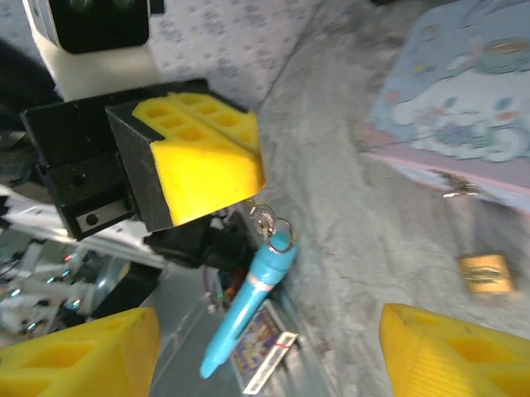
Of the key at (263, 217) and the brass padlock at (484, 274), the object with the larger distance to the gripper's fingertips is the brass padlock.
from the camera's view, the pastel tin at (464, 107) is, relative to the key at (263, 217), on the right.
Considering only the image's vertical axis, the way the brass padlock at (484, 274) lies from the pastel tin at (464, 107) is down.
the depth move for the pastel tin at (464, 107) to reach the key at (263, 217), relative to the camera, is closer
